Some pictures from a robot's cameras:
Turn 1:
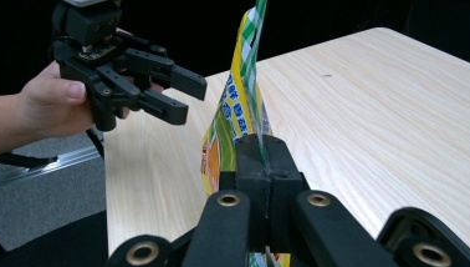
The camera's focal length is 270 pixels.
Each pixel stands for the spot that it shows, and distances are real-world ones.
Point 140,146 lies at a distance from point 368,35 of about 50 cm.
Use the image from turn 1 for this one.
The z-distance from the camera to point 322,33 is 148 cm.
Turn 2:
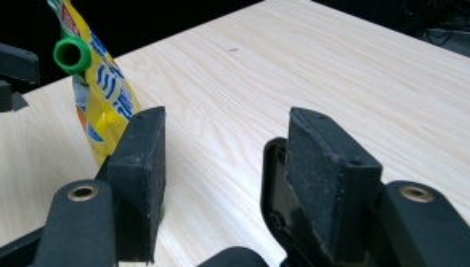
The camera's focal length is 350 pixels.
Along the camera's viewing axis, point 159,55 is 54 cm out.
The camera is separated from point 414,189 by 7 cm.
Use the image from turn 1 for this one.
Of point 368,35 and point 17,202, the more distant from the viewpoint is point 17,202.
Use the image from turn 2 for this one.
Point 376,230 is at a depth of 7 cm.
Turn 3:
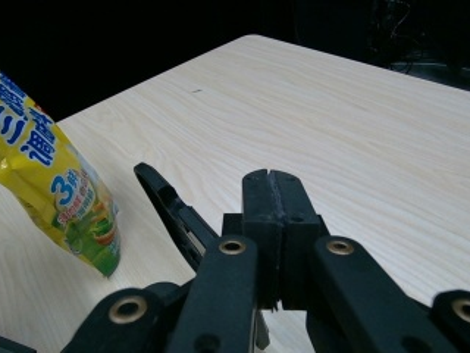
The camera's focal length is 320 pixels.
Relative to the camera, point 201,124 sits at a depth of 43 cm.
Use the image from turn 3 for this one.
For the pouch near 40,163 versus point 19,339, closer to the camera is the pouch near 40,163.
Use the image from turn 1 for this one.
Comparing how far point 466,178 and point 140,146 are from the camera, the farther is point 140,146.
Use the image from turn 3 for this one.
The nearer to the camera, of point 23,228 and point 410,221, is point 410,221.
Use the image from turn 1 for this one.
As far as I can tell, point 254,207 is 8 cm from the camera.
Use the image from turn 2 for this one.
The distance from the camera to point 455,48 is 164 cm.
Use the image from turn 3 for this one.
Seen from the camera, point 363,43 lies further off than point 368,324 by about 139 cm.
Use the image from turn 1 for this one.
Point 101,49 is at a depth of 26 cm.
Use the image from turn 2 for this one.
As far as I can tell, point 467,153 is 37 cm from the camera.
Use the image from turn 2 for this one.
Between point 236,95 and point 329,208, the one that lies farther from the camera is point 236,95.
